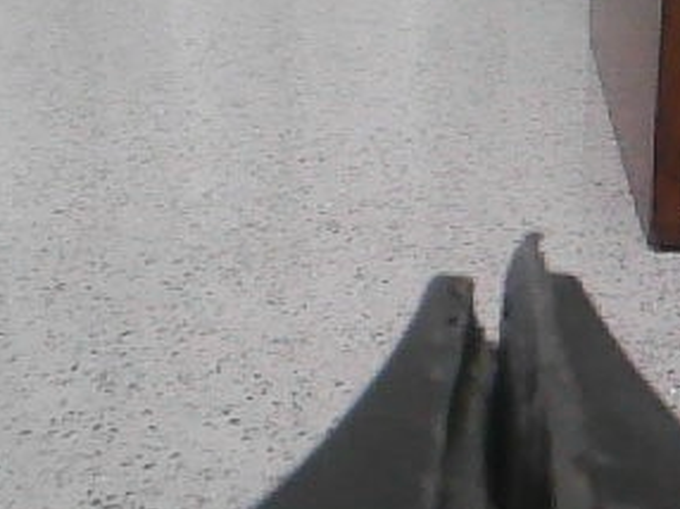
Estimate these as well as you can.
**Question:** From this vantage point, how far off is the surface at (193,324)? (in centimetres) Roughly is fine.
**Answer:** 35 centimetres

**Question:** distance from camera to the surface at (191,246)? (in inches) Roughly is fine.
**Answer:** 16 inches

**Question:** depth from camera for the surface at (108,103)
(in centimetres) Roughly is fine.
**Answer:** 53 centimetres

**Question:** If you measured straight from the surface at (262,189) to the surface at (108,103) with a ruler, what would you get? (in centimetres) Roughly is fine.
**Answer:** 13 centimetres

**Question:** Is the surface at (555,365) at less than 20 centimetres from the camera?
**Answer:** yes

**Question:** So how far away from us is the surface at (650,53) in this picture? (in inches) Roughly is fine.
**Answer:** 14 inches

